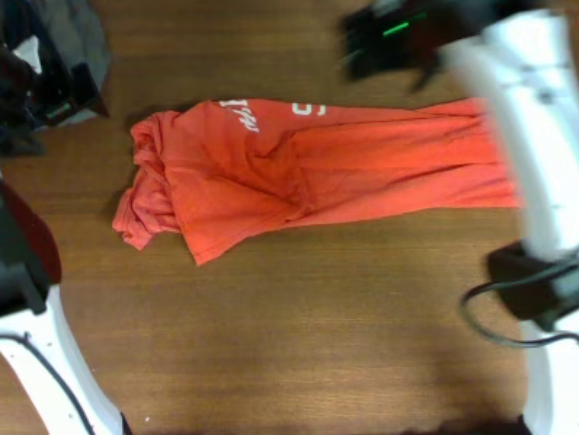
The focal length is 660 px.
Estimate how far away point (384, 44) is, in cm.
63.1
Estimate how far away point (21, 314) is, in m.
0.583
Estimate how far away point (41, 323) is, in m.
0.591
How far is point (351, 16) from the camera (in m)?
0.651
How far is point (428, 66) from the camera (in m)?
0.634
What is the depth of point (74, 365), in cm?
63.7
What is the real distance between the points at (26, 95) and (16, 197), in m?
0.236
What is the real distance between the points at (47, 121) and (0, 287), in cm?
27.2
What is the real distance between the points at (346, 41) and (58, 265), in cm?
34.3
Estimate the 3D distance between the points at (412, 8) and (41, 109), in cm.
48.7
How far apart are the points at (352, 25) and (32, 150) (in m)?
0.452
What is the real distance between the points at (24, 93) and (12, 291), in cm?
26.2
